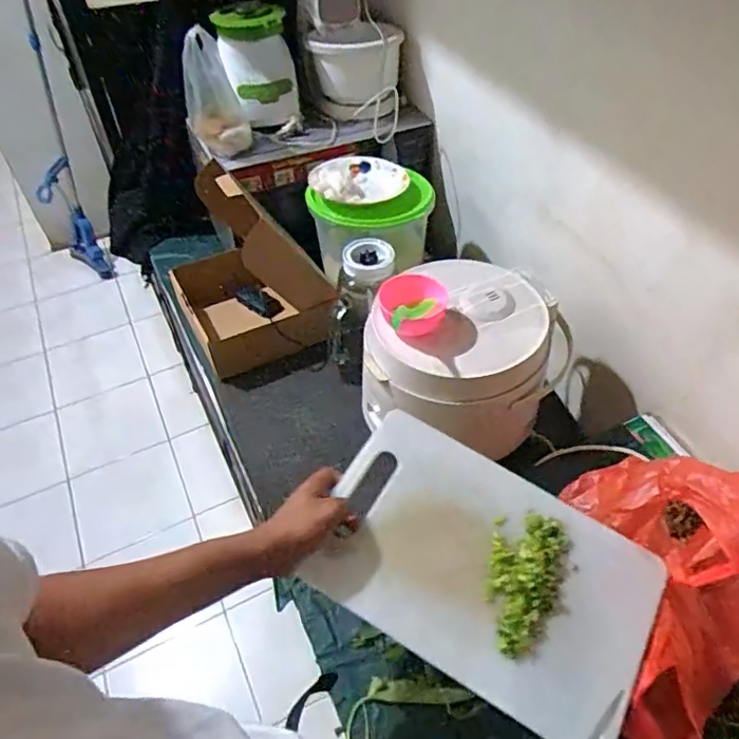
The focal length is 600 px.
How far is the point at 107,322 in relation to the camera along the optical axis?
249.2 centimetres

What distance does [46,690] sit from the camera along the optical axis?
0.898 ft

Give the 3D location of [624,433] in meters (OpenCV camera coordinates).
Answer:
(0.428, 0.107, 0.978)

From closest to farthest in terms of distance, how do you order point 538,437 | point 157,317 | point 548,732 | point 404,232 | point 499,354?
point 548,732, point 499,354, point 538,437, point 404,232, point 157,317

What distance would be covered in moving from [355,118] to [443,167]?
22.5 centimetres

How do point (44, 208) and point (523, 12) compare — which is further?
point (44, 208)

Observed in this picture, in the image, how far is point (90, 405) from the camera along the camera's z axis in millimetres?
2132

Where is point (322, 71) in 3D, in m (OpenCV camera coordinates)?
(-0.099, -0.640, 1.277)

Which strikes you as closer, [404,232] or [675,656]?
[675,656]

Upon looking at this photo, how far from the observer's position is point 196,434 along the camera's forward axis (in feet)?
6.45

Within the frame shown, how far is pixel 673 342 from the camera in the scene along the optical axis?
3.146ft

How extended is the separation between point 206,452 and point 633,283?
1440 mm

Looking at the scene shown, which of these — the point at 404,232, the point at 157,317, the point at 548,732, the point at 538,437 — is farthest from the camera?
the point at 157,317

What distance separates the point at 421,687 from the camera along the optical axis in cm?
73.1

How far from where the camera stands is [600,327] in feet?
3.56

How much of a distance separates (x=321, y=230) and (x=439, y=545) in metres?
0.75

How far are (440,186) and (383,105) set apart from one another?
0.22 metres

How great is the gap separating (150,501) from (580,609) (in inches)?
64.24

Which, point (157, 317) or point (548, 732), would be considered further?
point (157, 317)

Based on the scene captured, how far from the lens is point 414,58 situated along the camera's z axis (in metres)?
1.35

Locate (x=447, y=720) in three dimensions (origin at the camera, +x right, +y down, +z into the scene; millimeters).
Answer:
(92, 412, 706)

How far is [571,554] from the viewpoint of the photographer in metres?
0.66

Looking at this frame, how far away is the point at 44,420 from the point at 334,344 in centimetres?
139.2
